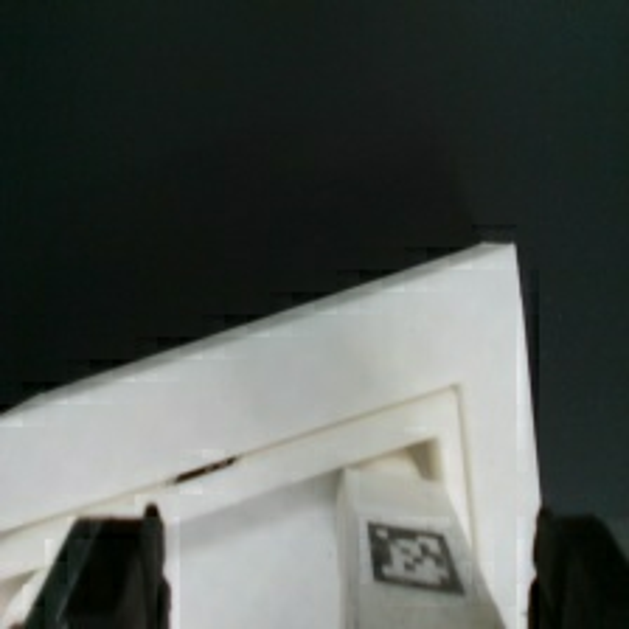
Which is farther away in this picture, the leg at (405, 546) or pixel (43, 293)? Answer in JSON.
Answer: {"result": "pixel (43, 293)"}
Which is farther away in this picture, pixel (18, 490) or pixel (15, 318)? Answer in JSON.
Answer: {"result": "pixel (15, 318)"}
Tell me the distance from the viewpoint to pixel (394, 71). (Unit: inches) Answer in JSON.
Answer: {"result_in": 6.3}
Estimate depth: pixel (127, 169). (Unit: inches) Answer in JSON.
Answer: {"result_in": 6.4}
So how far away from us is pixel (178, 287) in this picture, in inches? Answer in JSON.
Answer: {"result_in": 6.5}
